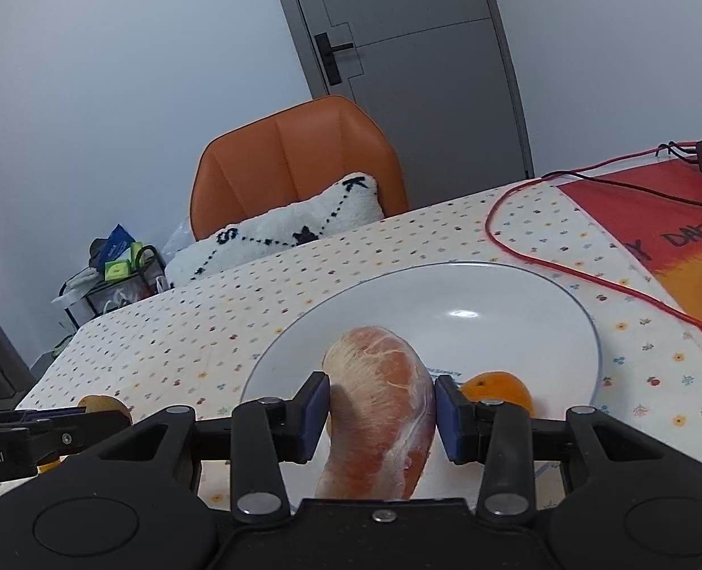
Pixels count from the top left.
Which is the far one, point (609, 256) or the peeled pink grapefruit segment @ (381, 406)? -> point (609, 256)
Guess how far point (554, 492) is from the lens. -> around 15.2 cm
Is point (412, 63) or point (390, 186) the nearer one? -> point (390, 186)
